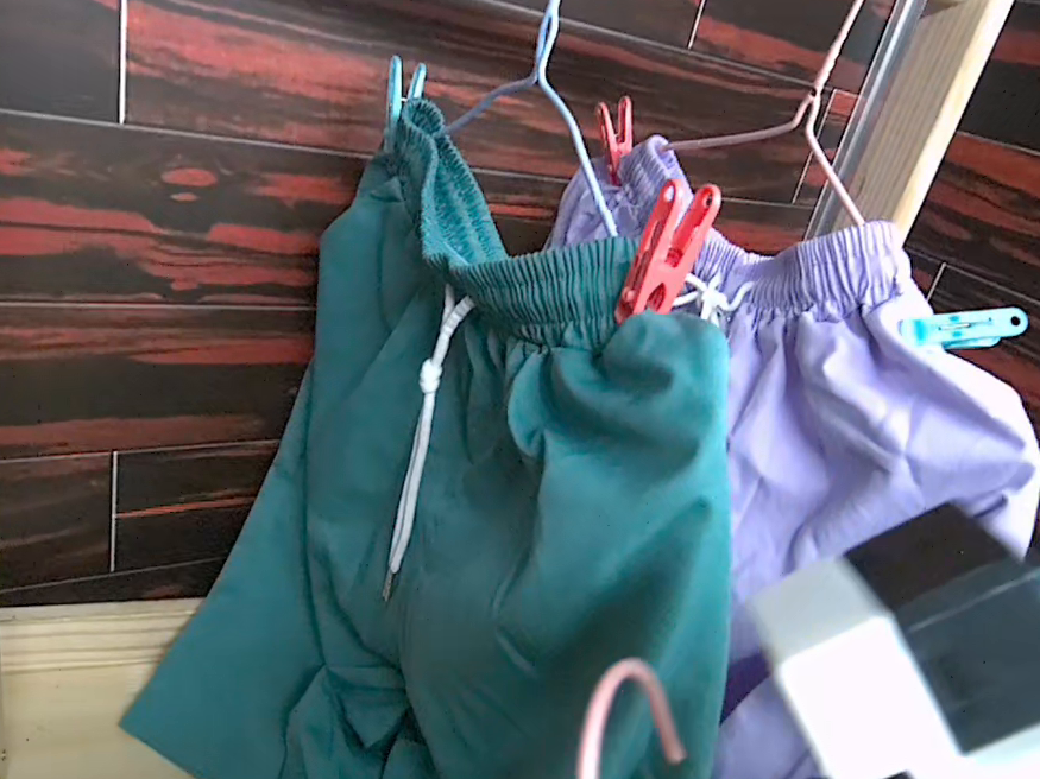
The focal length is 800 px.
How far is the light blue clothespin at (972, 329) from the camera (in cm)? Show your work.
Real span ~ 5.8 cm
Edge pixels: (903, 337), (1026, 324)
Span in the image = sqrt((1026 - 903)**2 + (337 - 324)**2) = 124 px
Depth = focal length * real span / span in the image = 800 * 5.8 / 124 = 37.4 cm
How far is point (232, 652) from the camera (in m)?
0.542
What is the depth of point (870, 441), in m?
0.392
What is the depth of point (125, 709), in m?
0.576
